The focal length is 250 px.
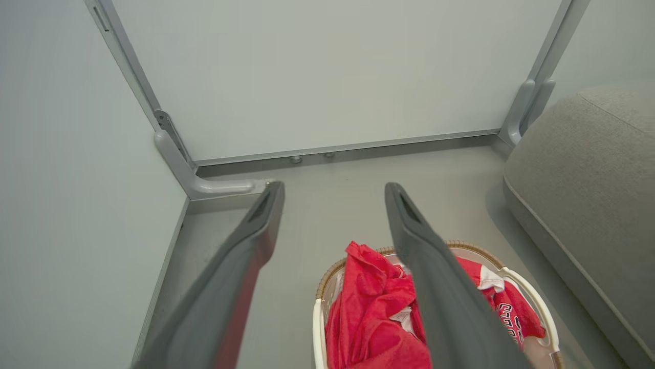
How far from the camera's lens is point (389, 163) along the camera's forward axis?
30.41 inches

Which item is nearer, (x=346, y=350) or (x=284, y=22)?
(x=346, y=350)

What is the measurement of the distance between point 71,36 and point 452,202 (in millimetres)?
787

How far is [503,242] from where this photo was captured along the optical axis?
567mm

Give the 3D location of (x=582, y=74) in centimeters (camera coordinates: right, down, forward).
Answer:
(72.5, -29.3, 67.7)

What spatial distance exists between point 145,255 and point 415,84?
67.5cm

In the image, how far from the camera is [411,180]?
71.7cm

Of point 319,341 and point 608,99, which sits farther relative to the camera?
point 608,99

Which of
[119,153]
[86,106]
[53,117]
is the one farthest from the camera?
[119,153]

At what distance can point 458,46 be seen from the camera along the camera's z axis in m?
0.577

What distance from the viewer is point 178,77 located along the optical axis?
52.4 centimetres

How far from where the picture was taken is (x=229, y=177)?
2.427 ft

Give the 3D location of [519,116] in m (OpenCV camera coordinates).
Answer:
(0.567, -0.179, 0.727)

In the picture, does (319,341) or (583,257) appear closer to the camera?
(319,341)

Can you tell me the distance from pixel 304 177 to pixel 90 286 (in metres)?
0.514

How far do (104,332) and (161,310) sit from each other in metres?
0.180

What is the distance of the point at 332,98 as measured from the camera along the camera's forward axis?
0.617 m

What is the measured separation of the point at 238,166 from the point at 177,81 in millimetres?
306

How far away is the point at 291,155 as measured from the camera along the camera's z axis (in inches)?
28.05

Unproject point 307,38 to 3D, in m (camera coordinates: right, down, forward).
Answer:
(-0.043, -0.288, 0.517)

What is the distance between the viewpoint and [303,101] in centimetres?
61.0

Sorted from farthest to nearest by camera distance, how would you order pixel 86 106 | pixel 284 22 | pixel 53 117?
pixel 284 22
pixel 86 106
pixel 53 117

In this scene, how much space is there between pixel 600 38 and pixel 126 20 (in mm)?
1100
